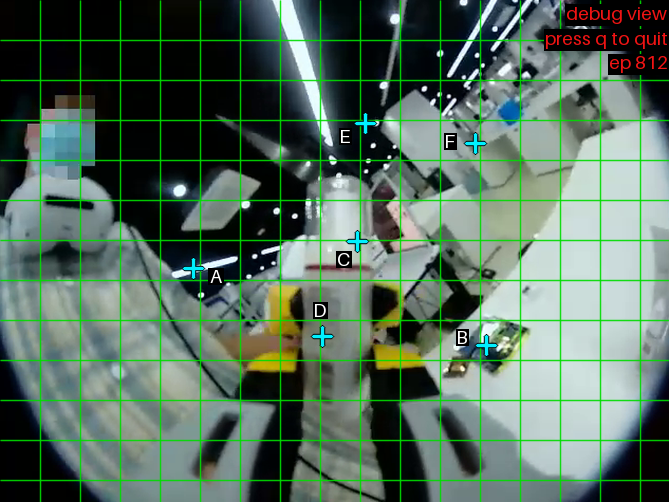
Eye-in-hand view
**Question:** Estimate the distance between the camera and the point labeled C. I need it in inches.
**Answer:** Approximately 3.8 in.

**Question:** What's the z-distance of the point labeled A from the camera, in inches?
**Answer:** That's 149.3 in.

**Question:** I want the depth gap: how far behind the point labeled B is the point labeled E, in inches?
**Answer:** It's 148.4 in farther away.

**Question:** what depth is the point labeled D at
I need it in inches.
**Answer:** 3.5 in.

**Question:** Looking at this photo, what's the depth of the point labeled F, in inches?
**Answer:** Looks like 109.9 in.

